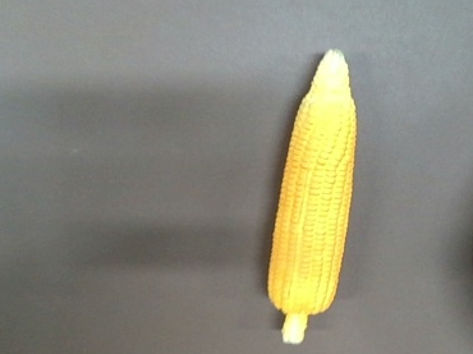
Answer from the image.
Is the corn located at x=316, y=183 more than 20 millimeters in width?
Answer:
yes
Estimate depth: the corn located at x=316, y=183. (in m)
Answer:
roughly 0.319 meters
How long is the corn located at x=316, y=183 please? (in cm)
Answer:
roughly 20.5 centimeters
